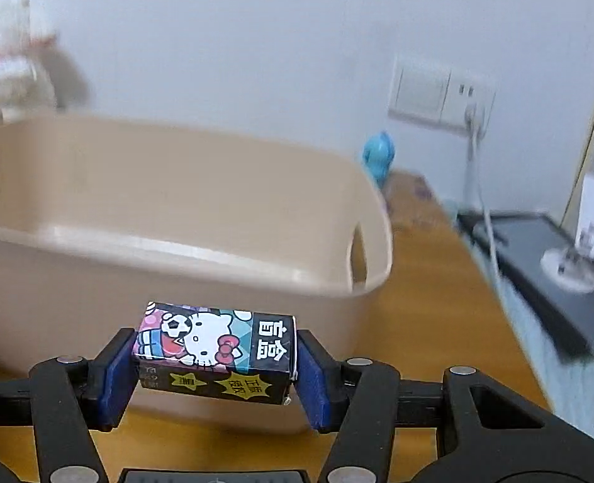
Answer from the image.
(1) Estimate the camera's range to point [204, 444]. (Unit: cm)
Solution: The depth is 25.0 cm.
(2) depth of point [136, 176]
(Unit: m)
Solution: The camera is 0.383 m from point [136, 176].
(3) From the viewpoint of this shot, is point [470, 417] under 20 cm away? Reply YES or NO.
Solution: YES.
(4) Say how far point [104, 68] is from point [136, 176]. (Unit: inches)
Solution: Estimated: 14.4 in.
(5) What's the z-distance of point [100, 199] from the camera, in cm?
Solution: About 39.2 cm.
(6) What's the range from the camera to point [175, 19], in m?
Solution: Somewhere near 0.612 m.
